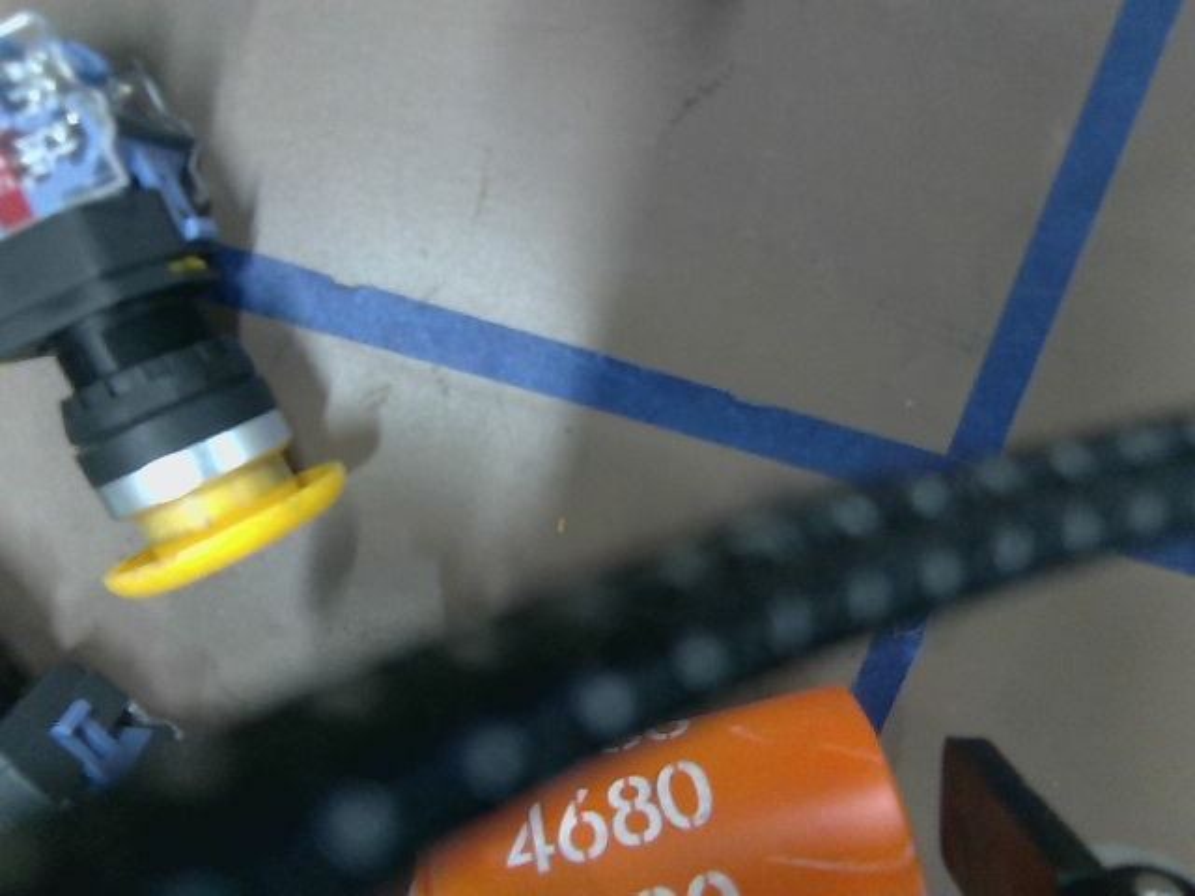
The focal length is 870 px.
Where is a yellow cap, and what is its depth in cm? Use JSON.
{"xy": [258, 503], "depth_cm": 12.9}
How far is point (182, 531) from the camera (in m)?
0.13
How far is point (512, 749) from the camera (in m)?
0.15
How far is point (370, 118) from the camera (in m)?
0.14
